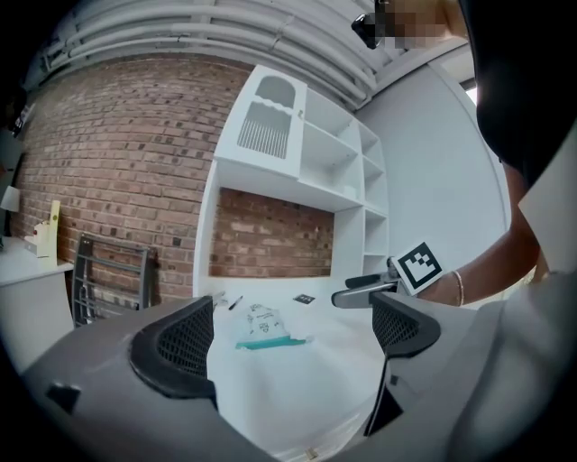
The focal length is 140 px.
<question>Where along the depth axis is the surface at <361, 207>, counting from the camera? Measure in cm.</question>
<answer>69.2</answer>
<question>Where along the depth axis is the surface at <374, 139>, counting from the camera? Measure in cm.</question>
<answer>87.1</answer>
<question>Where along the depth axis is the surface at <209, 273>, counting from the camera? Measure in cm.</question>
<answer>59.9</answer>
